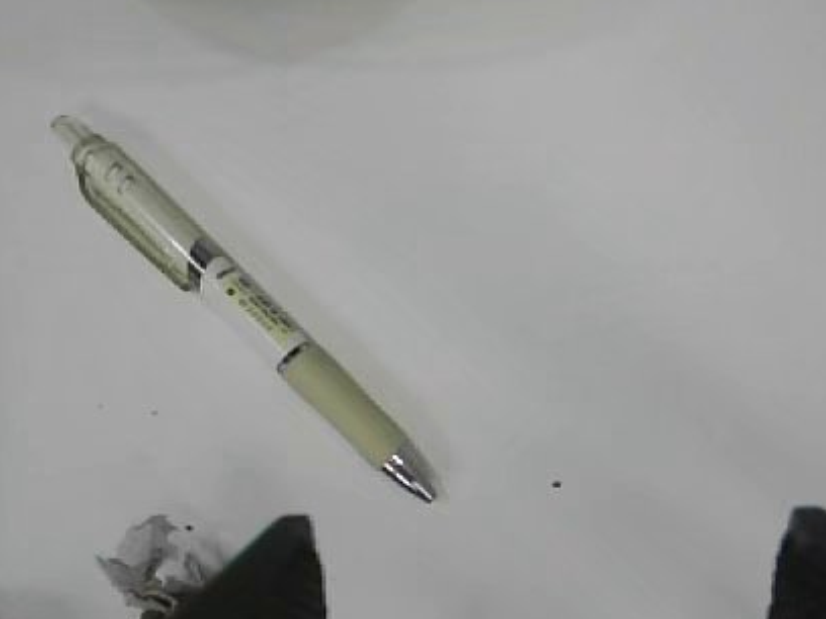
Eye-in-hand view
> Left or right: which way must the jaws travel to line up with the beige grip?
Left
> Tell me how far the end effector's fingertips are from the pen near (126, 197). Give it in inches. Round it. Say it as you would aloud.
Eight inches
